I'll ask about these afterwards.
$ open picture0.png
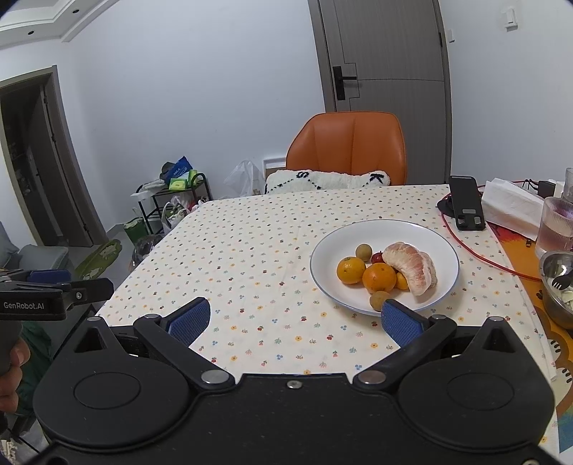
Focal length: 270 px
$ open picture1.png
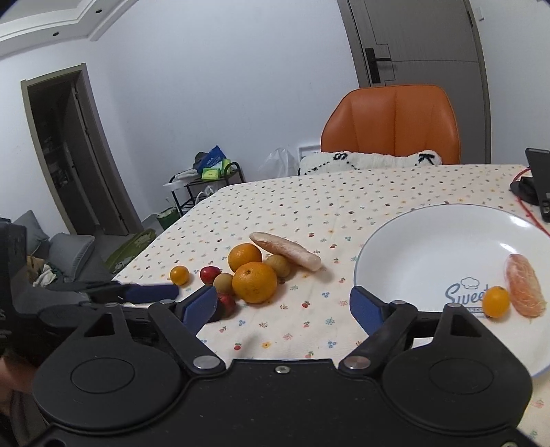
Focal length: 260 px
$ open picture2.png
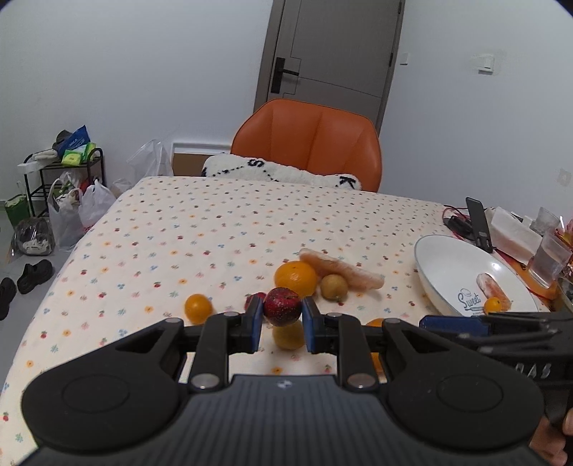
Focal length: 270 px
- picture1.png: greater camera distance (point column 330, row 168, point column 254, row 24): point column 254, row 24
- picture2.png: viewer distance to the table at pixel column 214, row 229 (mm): 333
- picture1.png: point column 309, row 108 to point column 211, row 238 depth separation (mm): 1206
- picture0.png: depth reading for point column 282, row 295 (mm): 372
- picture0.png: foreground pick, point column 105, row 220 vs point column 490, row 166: point column 490, row 166
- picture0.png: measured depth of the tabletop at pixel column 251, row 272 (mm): 429
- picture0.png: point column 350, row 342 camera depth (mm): 284
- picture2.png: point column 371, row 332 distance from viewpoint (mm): 97
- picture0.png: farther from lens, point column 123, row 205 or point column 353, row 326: point column 123, row 205
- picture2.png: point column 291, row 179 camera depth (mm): 763
